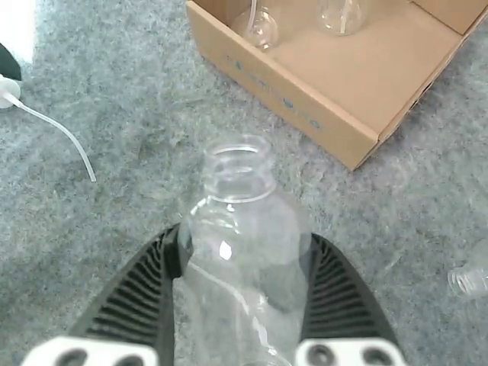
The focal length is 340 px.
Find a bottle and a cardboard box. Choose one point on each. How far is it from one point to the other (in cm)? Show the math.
Bottle: at (341, 17), depth ≈ 29.3 cm
Cardboard box: at (346, 91), depth ≈ 28.1 cm
Gap in the image plane ≈ 6.6 cm
Depth gap = 29.3 − 28.1 = 1.2 cm
Distance = √(gap in the image plane² + depth gap²) = √(6.6² + 1.2²) = 6.7 cm
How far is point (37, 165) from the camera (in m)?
0.266
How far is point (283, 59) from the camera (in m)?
0.292
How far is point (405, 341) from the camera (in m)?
0.222
